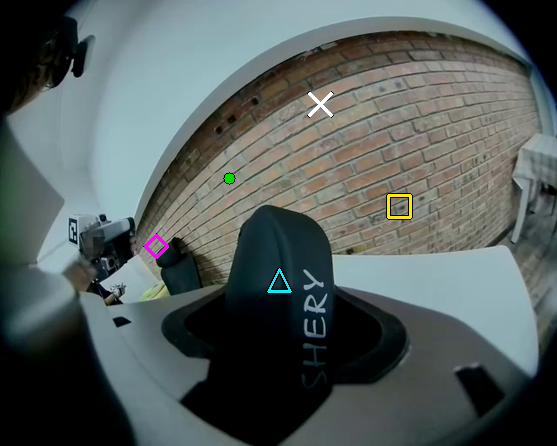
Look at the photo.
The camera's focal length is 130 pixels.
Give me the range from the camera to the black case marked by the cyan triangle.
8.3 cm

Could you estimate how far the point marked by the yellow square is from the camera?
43.7 cm

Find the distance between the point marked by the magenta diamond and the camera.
108.6 cm

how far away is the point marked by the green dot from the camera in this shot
57.2 cm

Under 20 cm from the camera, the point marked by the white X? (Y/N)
N

